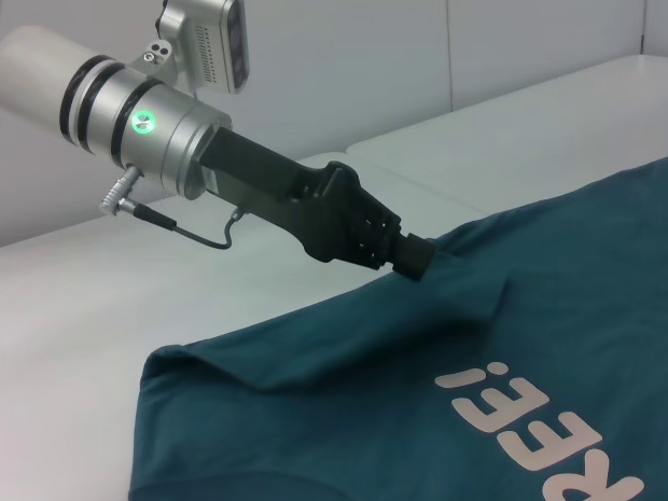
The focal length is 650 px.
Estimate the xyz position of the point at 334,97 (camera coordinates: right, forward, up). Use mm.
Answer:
(1, 897, 210)

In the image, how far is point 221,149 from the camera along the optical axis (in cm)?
39.2

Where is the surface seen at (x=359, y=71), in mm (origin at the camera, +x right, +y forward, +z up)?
(35, 899, 246)

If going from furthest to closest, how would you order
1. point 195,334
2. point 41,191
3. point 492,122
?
point 492,122, point 41,191, point 195,334

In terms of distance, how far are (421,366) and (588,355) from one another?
112 mm

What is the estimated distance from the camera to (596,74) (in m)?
1.058

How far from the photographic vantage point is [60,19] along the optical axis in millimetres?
716

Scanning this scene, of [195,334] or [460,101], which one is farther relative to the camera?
[460,101]

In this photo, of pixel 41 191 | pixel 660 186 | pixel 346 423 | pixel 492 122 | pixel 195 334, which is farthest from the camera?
pixel 492 122

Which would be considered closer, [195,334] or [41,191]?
[195,334]

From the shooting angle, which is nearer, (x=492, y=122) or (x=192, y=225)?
(x=192, y=225)

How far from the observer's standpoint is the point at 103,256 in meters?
0.688

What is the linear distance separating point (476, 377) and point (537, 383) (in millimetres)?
38

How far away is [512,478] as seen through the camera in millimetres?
353

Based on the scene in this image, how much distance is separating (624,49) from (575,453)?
36.67 inches

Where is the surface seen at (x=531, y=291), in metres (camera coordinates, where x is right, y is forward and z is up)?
(0.158, 0.521, -0.033)

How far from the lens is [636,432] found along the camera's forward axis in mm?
372

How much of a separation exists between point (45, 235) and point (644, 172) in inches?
26.24

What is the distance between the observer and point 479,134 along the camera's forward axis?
884 mm

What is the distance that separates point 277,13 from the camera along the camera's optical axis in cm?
81.6

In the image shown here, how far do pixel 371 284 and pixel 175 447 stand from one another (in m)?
0.209

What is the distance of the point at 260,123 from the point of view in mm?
862

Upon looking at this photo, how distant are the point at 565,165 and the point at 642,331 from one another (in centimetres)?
33.0
